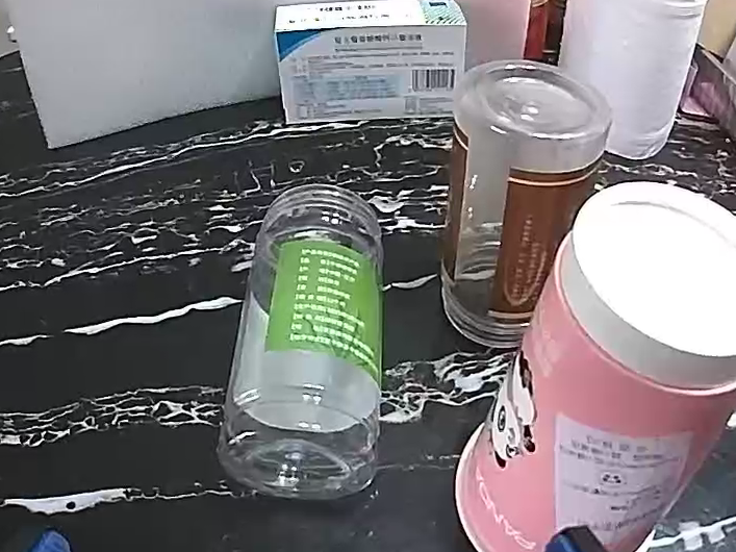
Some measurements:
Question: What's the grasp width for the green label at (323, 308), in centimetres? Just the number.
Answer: 4.4

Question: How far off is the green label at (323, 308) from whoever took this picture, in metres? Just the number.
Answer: 0.240

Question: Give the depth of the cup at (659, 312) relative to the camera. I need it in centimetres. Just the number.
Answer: 13.0

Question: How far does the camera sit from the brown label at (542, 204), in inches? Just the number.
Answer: 8.6

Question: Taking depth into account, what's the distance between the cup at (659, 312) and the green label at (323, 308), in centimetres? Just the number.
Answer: 13.3

